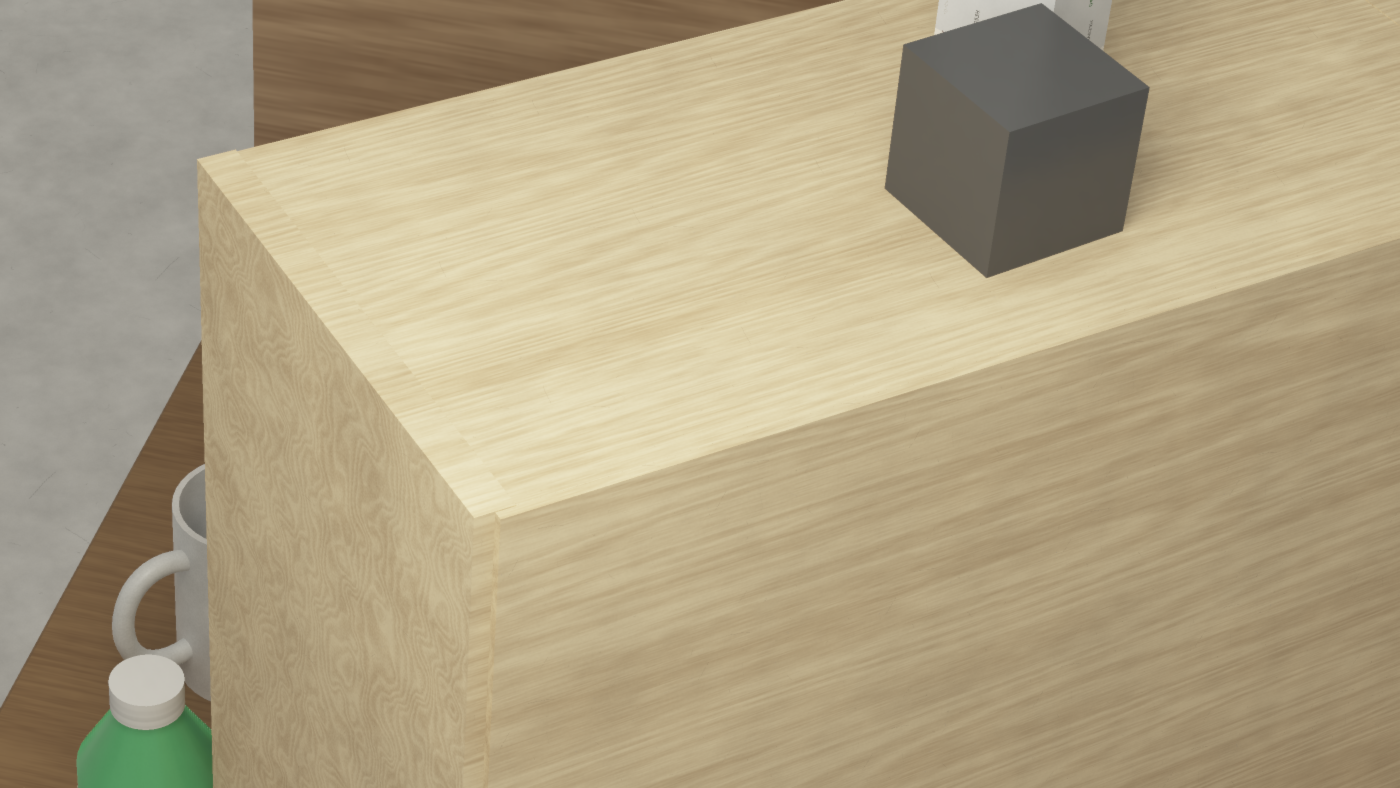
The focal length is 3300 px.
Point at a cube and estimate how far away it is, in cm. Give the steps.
Location: (1015, 138)
Edge pixels: (893, 124), (1136, 156)
Size in pixels = √((1136 − 893)² + (156 − 124)²) = 245 px
Physical size ≈ 8.3 cm
Distance from the camera = focal length × physical size ÷ size in pixels = 3300 × 8.3 ÷ 245 = 111.8 cm
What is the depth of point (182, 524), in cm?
147.0
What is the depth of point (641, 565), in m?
1.045
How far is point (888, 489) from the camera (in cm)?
108.6
